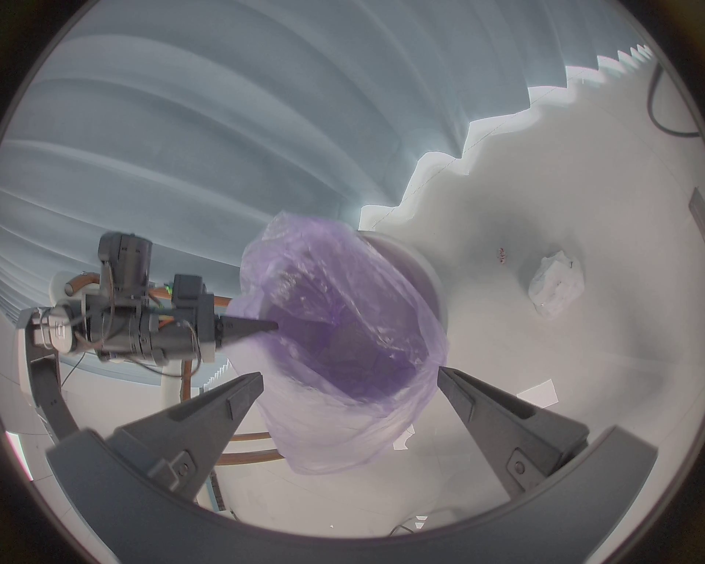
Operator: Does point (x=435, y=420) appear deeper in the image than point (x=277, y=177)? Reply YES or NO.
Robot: NO
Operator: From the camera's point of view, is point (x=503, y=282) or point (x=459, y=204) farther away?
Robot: point (x=459, y=204)
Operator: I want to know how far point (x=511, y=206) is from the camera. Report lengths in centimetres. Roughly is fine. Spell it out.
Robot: twenty-nine centimetres
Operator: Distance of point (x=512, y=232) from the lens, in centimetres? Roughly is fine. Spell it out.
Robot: twenty-nine centimetres
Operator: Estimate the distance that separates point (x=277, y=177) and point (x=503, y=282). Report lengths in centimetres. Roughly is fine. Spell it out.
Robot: fifty centimetres
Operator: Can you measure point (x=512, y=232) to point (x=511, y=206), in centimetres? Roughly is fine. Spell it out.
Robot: six centimetres
